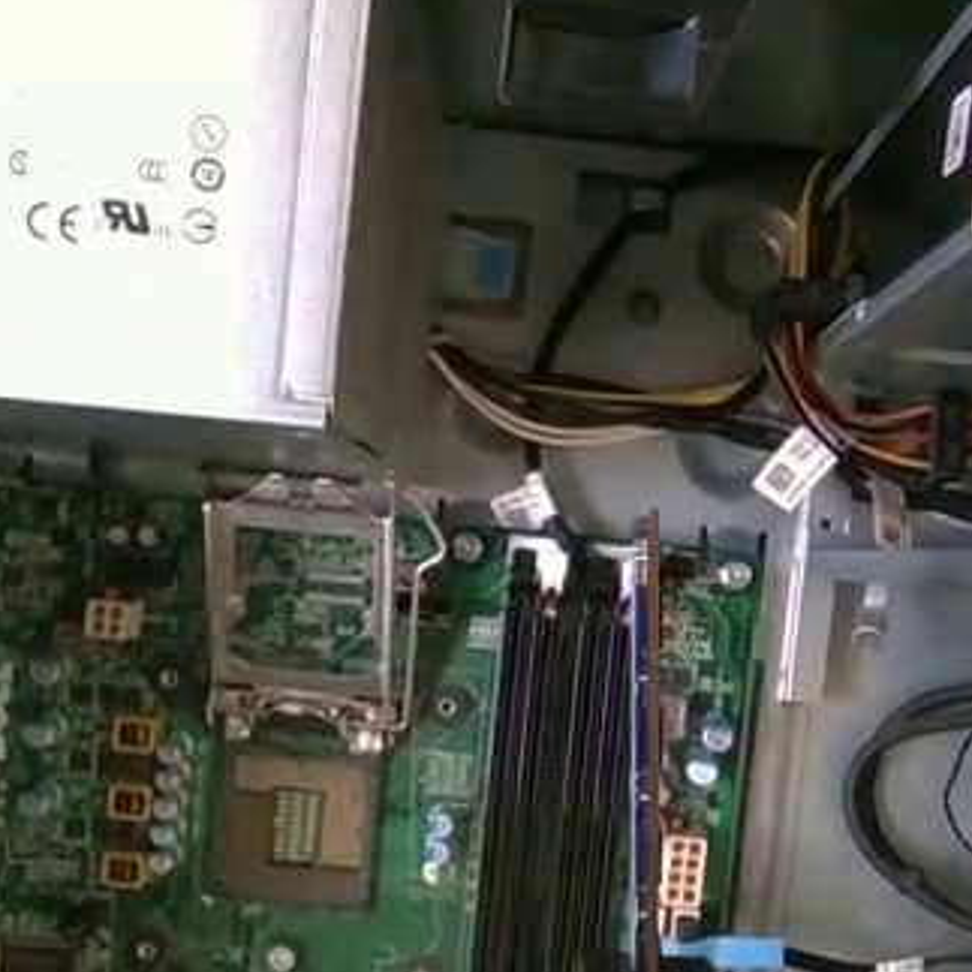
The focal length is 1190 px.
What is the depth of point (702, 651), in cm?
32.4
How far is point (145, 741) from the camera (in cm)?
31.5
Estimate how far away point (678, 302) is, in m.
0.328
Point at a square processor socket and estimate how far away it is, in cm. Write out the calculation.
Location: (299, 814)
Endpoints: (221, 822), (371, 834)
Apparent span = sqrt((371 - 221)**2 + (834 - 822)**2) = 150 px
Actual span ~ 4.1 cm
Depth = focal length * actual span / apparent span = 1190 * 4.1 / 150 = 32.5 cm
